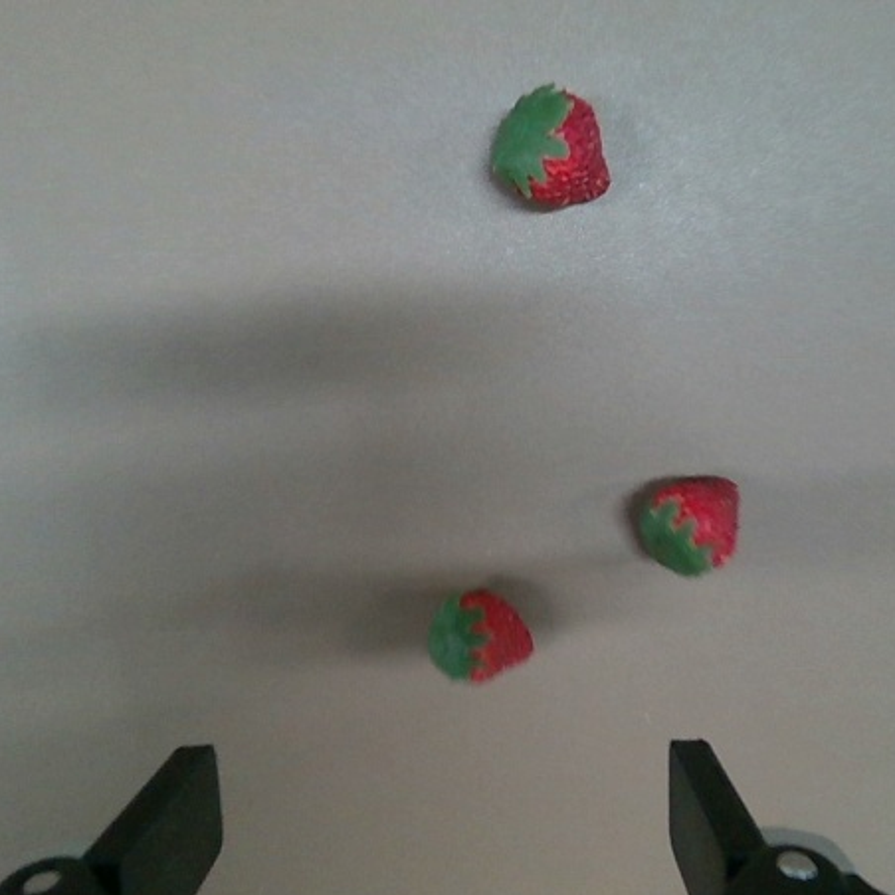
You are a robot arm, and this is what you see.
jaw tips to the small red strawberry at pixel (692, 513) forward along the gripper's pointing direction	0.084 m
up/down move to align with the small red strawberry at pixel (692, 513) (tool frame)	0.039 m up
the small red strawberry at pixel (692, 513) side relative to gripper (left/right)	Right
